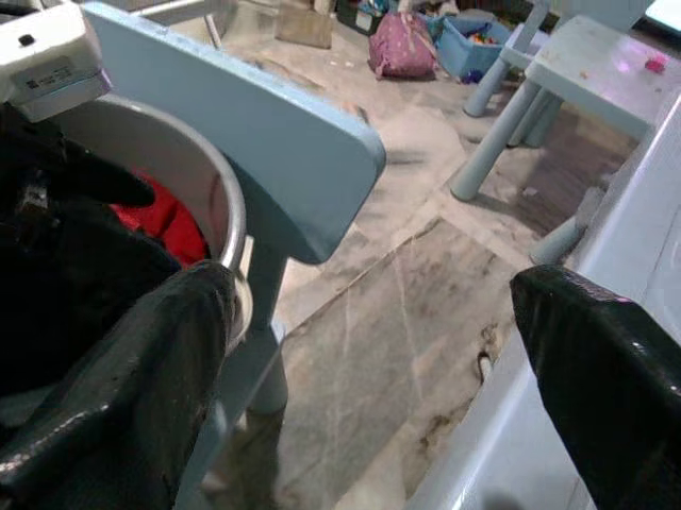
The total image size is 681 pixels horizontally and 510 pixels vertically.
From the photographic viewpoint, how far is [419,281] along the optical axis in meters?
1.12

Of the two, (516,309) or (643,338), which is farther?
(516,309)

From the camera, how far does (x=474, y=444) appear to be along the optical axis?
142 millimetres

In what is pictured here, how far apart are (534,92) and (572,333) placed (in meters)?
1.19

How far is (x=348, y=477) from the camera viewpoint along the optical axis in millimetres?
822

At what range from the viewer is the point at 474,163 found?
1.27m

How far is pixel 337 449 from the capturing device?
846 mm

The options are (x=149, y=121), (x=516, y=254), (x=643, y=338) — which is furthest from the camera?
(x=516, y=254)

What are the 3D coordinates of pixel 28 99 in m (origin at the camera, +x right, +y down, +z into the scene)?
(-0.127, -0.062, 0.173)

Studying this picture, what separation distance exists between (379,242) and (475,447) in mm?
1036

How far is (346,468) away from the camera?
0.83 meters

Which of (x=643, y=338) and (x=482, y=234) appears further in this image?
(x=482, y=234)

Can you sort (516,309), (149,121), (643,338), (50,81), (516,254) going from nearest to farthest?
(643,338) < (516,309) < (50,81) < (149,121) < (516,254)

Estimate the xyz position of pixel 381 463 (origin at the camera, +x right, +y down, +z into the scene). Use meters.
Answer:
(0.080, 0.419, 0.845)

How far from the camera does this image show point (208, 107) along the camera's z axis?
439mm

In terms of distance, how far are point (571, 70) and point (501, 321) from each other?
651mm

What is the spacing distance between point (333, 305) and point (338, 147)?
664 millimetres

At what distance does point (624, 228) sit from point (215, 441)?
0.51 metres

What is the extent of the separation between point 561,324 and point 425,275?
3.513 feet

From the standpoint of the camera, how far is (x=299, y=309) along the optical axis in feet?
3.29

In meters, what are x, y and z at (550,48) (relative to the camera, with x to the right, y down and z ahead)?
(0.552, -0.536, 1.121)

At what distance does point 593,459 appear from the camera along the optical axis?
0.08 metres

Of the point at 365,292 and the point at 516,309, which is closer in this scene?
the point at 516,309
